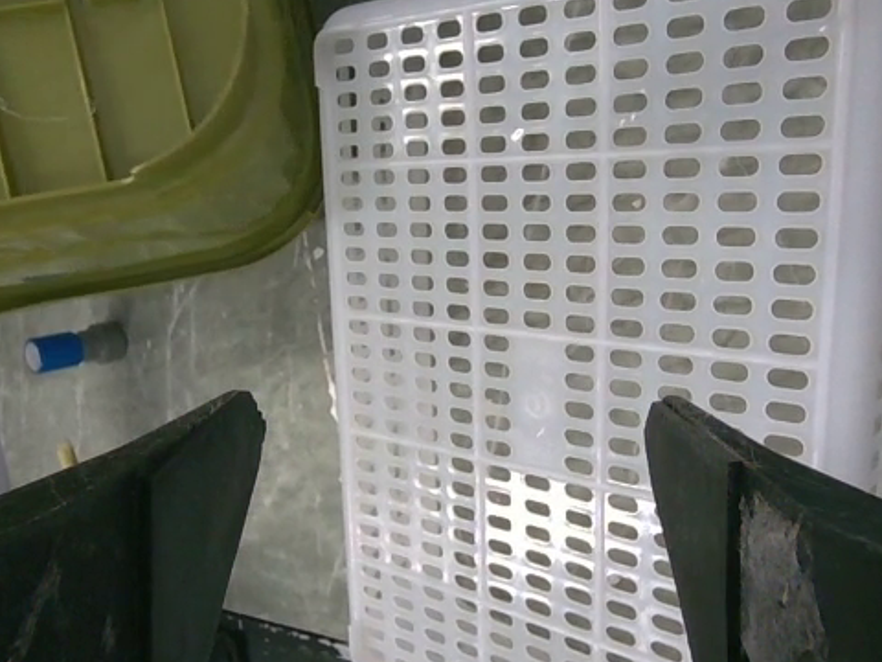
[INFO] axial distance tip to the white basket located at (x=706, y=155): 7.7 centimeters
[INFO] left or right from the fingertips to the white basket: right
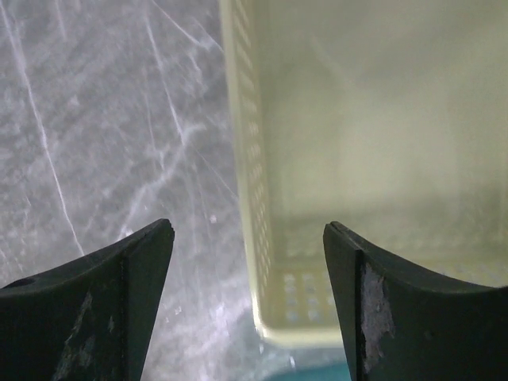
[INFO] axial distance tip to the white basket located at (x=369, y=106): 12.0 centimeters
[INFO] left or right from the fingertips to the white basket: right
